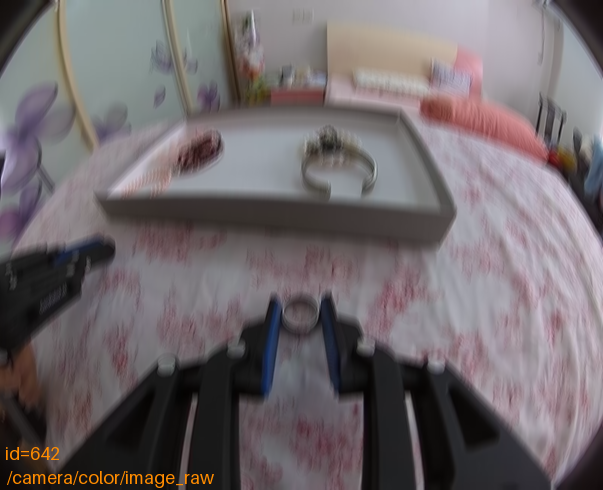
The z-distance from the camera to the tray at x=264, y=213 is 15.1 cm.
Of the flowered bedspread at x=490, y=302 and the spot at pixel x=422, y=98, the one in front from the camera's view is the flowered bedspread at x=490, y=302.
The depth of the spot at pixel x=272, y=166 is 22.1 cm.
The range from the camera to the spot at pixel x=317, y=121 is 27.9 cm.
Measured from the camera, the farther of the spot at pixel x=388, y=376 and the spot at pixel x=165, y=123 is the spot at pixel x=165, y=123.
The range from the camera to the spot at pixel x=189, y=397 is 6.4 cm.
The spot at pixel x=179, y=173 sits 22.9 cm from the camera.
